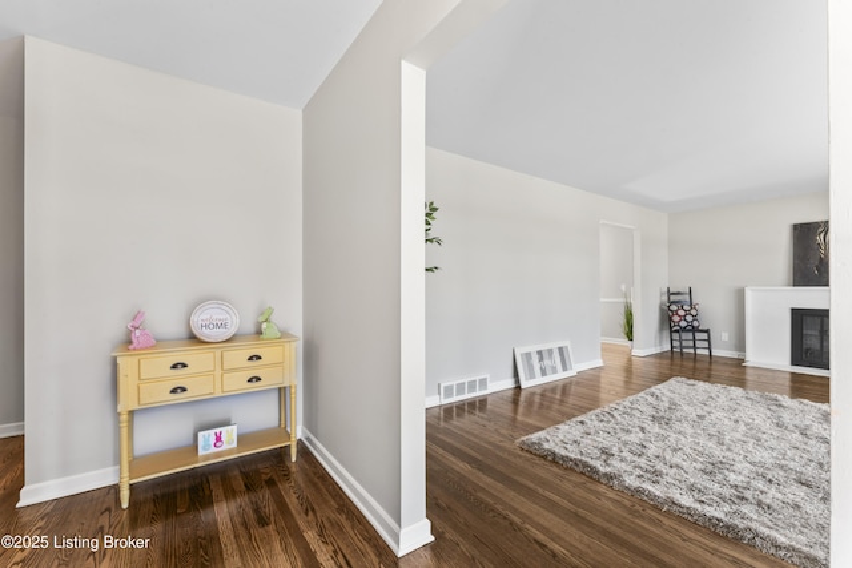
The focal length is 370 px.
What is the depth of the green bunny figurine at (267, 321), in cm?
240.2
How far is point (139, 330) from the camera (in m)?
2.039
